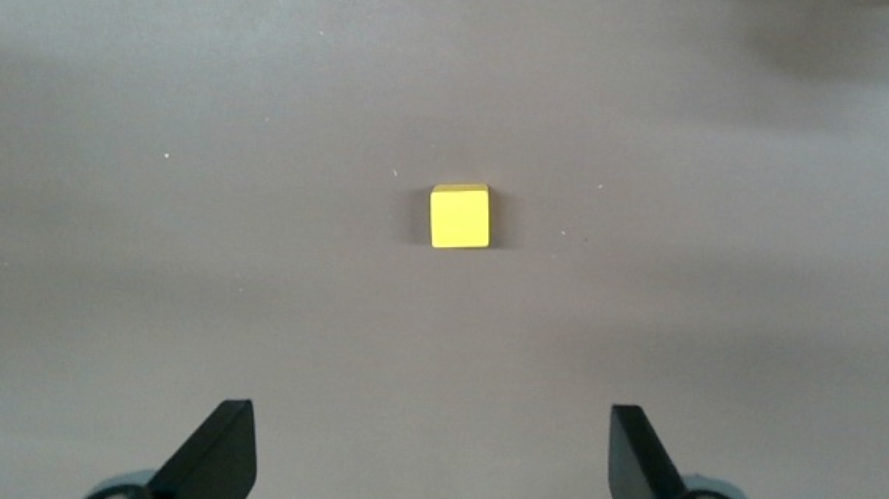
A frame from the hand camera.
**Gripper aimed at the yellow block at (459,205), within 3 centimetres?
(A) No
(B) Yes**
(B) Yes

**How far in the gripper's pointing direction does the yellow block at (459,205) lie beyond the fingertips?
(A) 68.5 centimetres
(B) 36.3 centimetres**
(B) 36.3 centimetres

